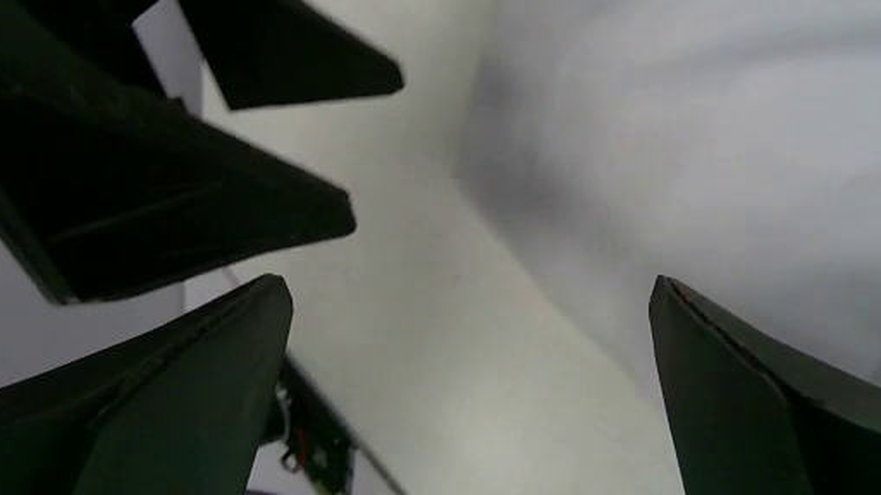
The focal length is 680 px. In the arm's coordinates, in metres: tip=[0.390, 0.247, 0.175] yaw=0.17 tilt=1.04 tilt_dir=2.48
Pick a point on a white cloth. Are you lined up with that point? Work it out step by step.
White cloth: at (763, 85)
Where the gripper would land, going straight down: (799, 209)
Gap right in the picture ≈ -0.019 m
Gap up in the picture ≈ 0.046 m
Picture right, in the arm's axes = (cos(yaw), sin(yaw)) = (cos(0.17), sin(0.17)) = (0.986, 0.169)
Picture up, in the arm's axes = (-sin(yaw), cos(yaw)) = (-0.169, 0.986)
Move = gap right × picture right + gap up × picture up = -0.019 × (0.986, 0.169) + 0.046 × (-0.169, 0.986) = (-0.027, 0.042) m
Target = tip + move = (0.390, 0.247) + (-0.027, 0.042) = (0.363, 0.289) m
Length of the move = √((-0.027)² + 0.042²) = 0.050 m
Lined up (within 0.02 m)? 0.050 ≥ 0.02, so no
